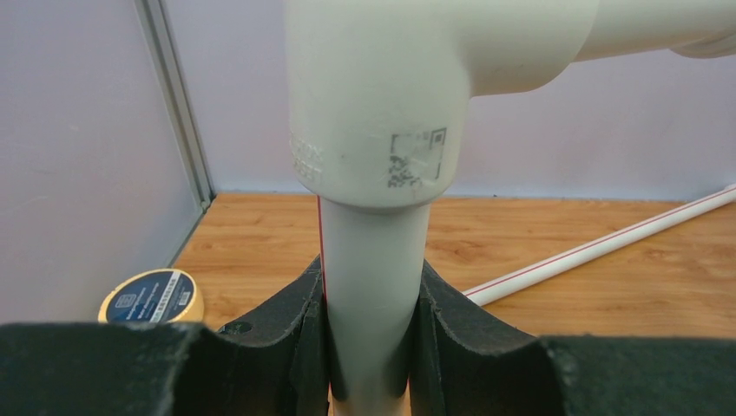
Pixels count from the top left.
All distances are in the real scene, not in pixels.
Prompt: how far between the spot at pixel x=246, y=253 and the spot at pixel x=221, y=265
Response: 1.6 inches

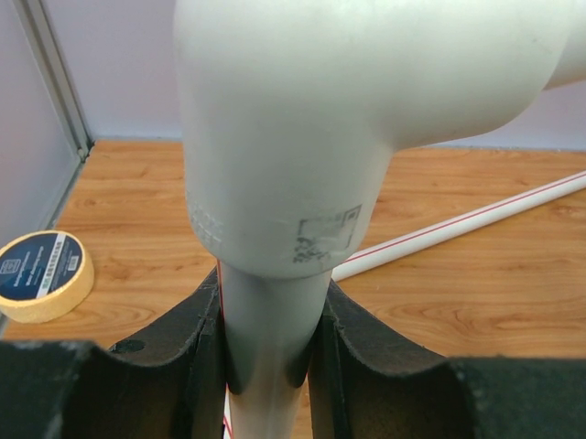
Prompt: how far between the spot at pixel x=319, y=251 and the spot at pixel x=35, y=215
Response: 23.8 inches

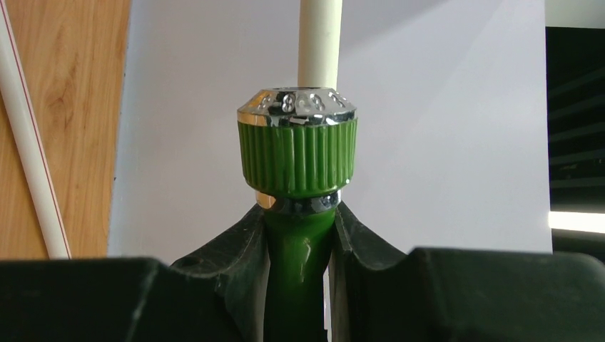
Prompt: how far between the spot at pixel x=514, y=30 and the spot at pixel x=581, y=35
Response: 56.7 inches

